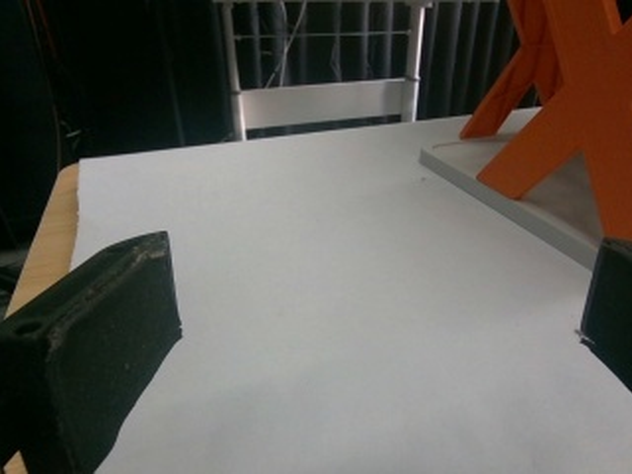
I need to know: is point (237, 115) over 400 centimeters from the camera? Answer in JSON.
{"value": false}

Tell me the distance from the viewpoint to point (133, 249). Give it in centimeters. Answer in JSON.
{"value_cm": 8.2}

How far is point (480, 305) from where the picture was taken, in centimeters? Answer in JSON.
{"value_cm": 19.8}

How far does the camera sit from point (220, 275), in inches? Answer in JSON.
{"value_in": 8.9}

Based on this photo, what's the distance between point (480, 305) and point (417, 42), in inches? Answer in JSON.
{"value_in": 76.2}

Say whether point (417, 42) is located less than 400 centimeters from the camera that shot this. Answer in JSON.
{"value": true}

